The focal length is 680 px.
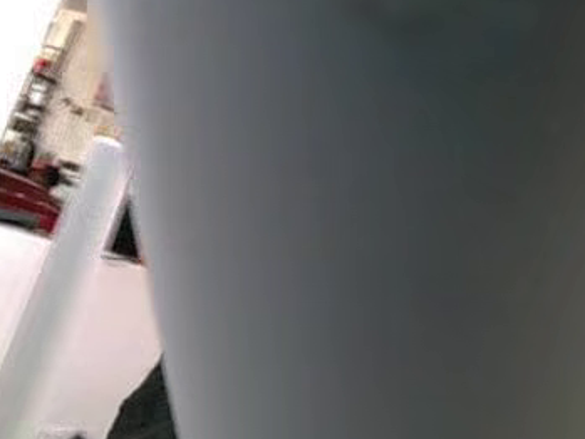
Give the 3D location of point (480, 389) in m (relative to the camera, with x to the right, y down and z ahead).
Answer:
(0.014, 0.012, 0.049)

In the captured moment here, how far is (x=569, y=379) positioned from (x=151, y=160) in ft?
0.115

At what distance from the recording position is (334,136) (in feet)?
0.149

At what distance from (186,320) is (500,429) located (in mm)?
26

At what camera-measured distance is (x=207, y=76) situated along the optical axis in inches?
1.86

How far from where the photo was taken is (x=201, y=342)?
0.184 ft

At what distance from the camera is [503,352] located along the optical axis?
48 mm

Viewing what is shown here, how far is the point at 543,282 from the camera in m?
0.047

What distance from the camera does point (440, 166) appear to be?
0.045 metres

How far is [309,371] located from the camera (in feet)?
0.171

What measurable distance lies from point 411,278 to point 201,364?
0.066 ft

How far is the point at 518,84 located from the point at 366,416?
0.088 feet

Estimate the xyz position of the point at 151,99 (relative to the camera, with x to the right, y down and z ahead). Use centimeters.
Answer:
(-1.0, -0.9, 5.1)

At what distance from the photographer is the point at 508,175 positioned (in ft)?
0.146

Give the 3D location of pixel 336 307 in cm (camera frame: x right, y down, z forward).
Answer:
(0.3, 0.6, 4.9)

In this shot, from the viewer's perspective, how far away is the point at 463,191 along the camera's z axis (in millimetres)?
45
